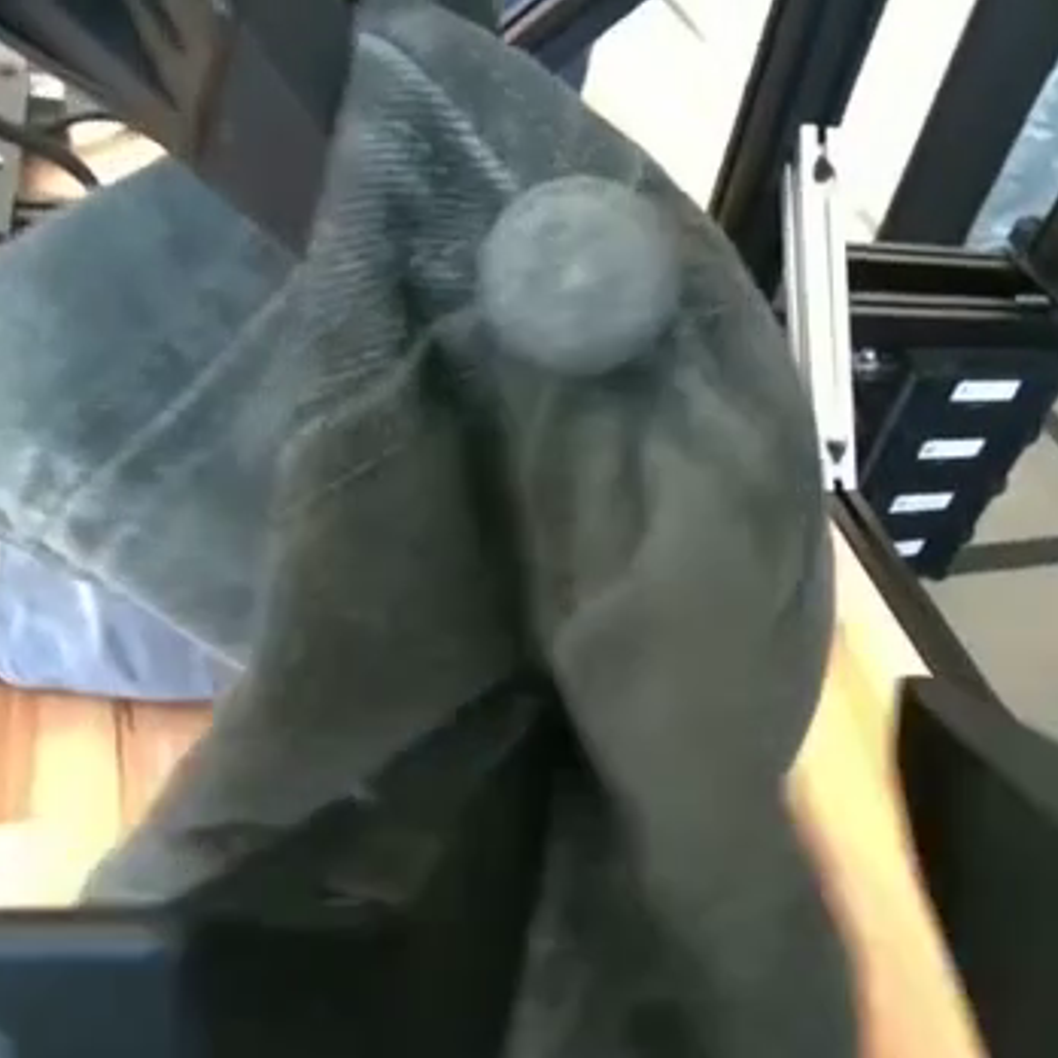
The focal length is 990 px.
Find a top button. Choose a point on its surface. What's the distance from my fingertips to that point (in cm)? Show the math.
Where the fingertips would meet: pixel (749, 725), depth ≈ 11.0 cm
Top button: pixel (570, 269), depth ≈ 8.9 cm
Forward = object depth − fingertip depth = 8.9 − 11.0 = -2.1 cm
Right of the fingertips ≈ -1.8 cm
Down from the fingertips ≈ -4.5 cm
Straight-line distance = √(forward² + right² + down²) = √((-2.1)² + (-1.8)² + (-4.5)²) = 5.3 cm
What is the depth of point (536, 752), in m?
0.091
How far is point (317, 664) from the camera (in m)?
0.096
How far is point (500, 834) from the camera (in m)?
0.078
